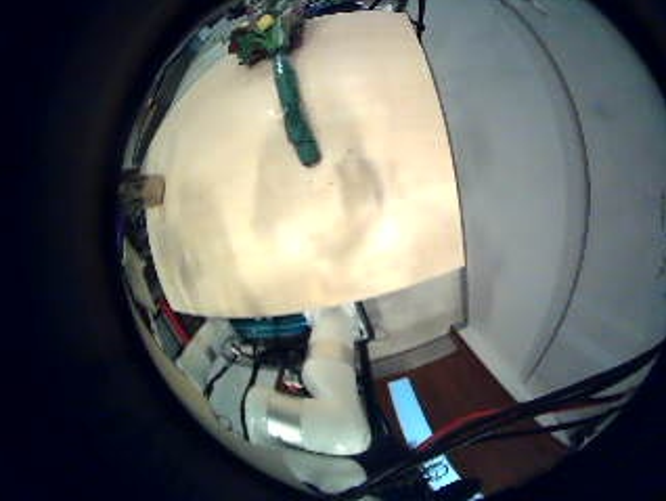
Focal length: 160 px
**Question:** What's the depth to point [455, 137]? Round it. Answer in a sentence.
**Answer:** The range from the camera to point [455, 137] is 20 centimeters.

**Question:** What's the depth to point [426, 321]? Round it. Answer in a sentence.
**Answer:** The range from the camera to point [426, 321] is 113 centimeters.

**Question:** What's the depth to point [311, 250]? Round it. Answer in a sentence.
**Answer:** The range from the camera to point [311, 250] is 33 centimeters.

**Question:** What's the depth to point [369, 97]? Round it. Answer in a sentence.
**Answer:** The range from the camera to point [369, 97] is 22 centimeters.

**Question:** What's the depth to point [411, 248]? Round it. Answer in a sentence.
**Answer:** The range from the camera to point [411, 248] is 30 centimeters.

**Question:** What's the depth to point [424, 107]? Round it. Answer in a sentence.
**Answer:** The range from the camera to point [424, 107] is 20 centimeters.

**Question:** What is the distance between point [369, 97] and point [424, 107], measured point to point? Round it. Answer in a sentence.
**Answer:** distance from point [369, 97] to point [424, 107] is roughly 12 centimeters

